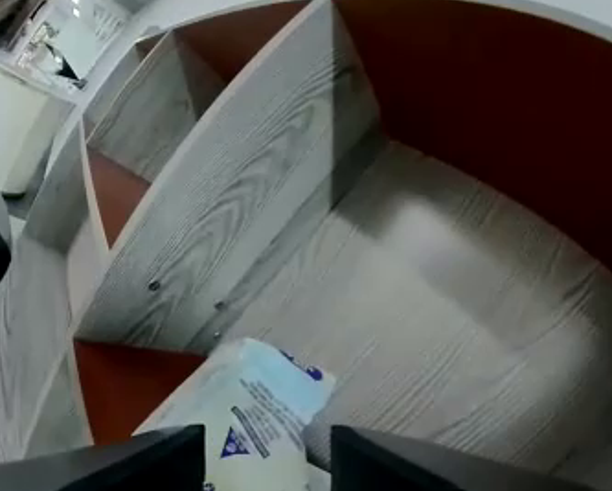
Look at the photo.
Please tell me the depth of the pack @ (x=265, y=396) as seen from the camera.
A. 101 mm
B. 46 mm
A.

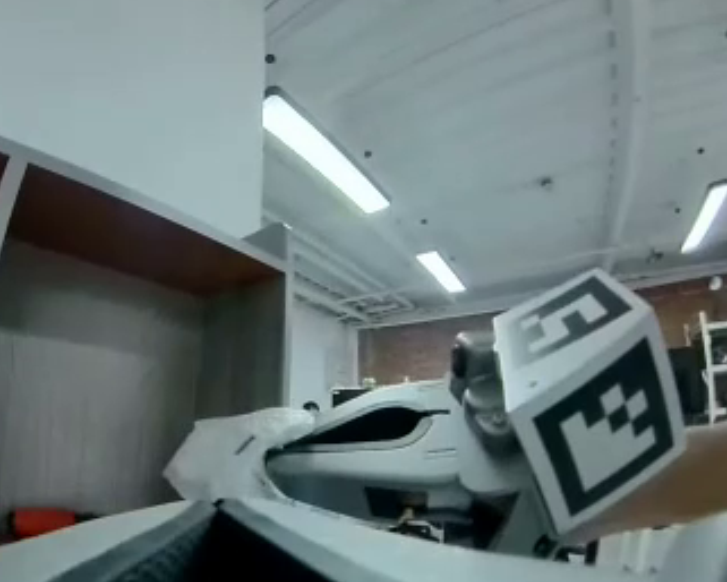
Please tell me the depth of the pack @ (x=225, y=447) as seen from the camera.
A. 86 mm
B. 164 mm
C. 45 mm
B.

